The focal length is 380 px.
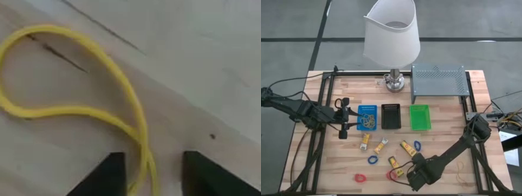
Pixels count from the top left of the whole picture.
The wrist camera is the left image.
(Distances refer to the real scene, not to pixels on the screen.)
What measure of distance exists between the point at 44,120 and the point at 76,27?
2.7 centimetres

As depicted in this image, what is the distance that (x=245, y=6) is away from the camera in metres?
0.10

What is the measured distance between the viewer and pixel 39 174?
0.360 feet

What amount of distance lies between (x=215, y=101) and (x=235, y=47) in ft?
0.05

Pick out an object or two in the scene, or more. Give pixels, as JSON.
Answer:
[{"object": "yellow rubber band", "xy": [82, 111]}]

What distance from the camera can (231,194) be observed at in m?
0.08

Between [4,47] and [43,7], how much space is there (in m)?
0.01

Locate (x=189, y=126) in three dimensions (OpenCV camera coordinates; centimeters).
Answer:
(1.6, 0.8, 10.7)

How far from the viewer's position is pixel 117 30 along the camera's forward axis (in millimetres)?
100

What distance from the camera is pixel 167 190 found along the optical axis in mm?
112

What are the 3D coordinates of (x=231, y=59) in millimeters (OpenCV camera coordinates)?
(26, -10, 102)

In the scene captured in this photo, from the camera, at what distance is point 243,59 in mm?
102

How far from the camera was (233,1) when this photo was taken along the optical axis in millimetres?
98

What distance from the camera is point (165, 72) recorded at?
0.337 ft
